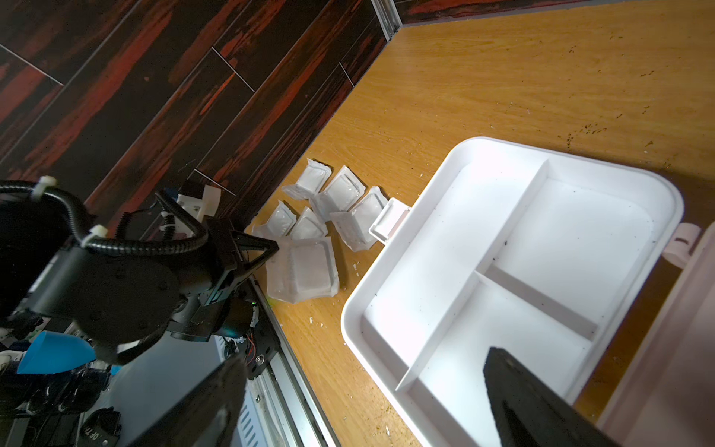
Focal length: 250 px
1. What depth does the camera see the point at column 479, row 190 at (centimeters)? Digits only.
23.3
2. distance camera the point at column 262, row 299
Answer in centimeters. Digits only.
49.2
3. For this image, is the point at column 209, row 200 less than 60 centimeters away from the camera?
yes
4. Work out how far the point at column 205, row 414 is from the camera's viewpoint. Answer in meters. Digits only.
0.078
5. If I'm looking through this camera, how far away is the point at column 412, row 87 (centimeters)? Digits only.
55.1
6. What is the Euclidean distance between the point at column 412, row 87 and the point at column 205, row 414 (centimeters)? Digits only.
60.0
